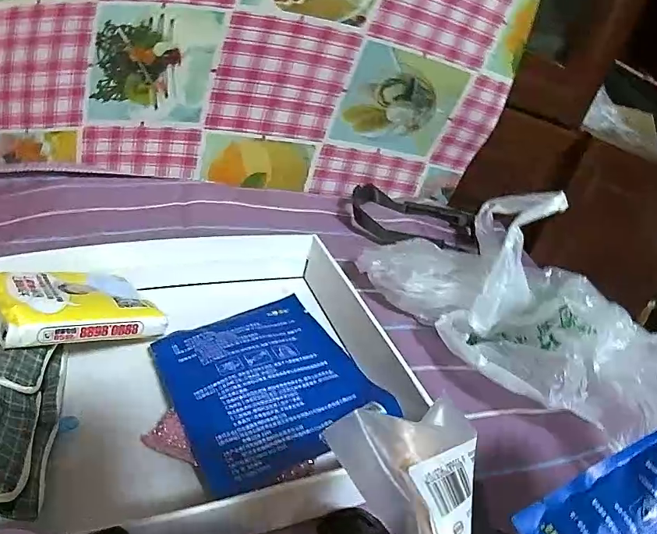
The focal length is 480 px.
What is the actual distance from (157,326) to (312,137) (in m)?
0.286

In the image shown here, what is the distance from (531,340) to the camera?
0.948 ft

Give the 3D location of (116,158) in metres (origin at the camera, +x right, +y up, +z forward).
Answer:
(-0.216, 0.116, 0.442)

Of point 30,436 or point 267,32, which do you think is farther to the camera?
point 267,32

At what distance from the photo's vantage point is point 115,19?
0.354m

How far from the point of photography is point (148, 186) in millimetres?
442

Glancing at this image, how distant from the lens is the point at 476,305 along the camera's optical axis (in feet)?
1.022

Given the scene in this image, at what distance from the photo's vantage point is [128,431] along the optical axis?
22.3cm

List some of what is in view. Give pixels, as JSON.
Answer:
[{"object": "white barcode label", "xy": [429, 472]}]

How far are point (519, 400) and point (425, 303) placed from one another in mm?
96

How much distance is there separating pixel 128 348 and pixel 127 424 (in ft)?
0.184

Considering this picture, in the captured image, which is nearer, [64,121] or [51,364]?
[51,364]

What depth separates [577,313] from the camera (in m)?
0.266

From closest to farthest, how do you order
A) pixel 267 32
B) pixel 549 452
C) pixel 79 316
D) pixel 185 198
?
1. pixel 79 316
2. pixel 549 452
3. pixel 267 32
4. pixel 185 198

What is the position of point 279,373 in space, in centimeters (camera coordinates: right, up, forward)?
(-2.6, -5.3, 24.0)

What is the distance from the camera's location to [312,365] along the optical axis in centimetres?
24.9

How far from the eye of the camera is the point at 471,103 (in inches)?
18.66

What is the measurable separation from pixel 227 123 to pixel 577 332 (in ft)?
1.191
